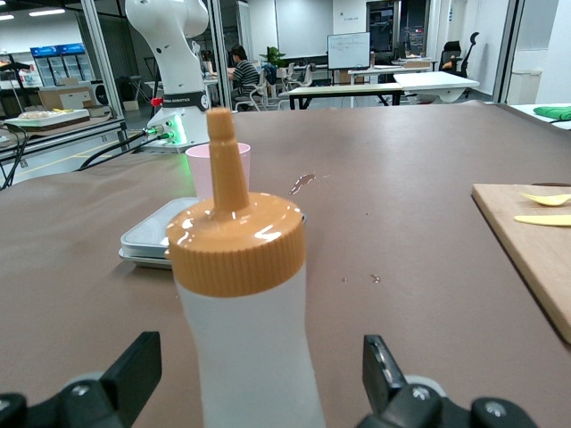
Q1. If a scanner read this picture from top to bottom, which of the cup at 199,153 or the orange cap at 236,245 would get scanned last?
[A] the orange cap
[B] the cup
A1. [A]

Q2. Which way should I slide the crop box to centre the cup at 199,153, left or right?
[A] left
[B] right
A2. [A]

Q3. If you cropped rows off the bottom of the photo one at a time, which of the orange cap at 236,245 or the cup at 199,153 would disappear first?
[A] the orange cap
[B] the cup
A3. [A]

